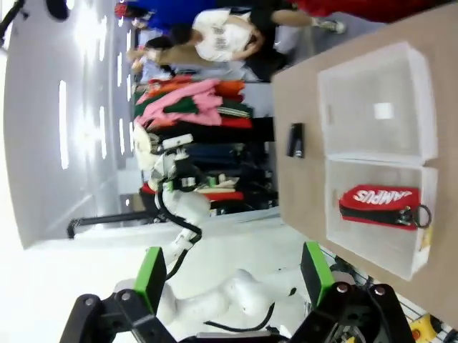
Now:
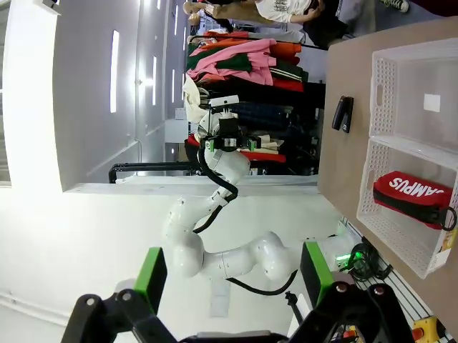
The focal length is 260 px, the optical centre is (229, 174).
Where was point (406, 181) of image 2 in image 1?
[372, 192]
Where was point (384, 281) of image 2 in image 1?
hidden
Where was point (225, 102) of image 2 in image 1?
[179, 142]
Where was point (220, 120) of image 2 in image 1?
[175, 161]
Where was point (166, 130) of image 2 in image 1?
[119, 181]
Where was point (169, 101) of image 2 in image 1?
[119, 151]
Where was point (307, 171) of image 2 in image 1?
[265, 205]
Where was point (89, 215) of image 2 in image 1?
[53, 274]
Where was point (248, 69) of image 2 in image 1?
[195, 111]
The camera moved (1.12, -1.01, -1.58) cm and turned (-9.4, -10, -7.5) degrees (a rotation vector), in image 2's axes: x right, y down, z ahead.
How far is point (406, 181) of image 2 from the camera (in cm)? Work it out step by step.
In image 1: (372, 192)
Lens distortion: too large to triangulate
Estimated depth ~ 47.4 cm
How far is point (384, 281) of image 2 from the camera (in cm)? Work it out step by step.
In image 1: hidden, so can't triangulate
Estimated depth ~ 72.8 cm
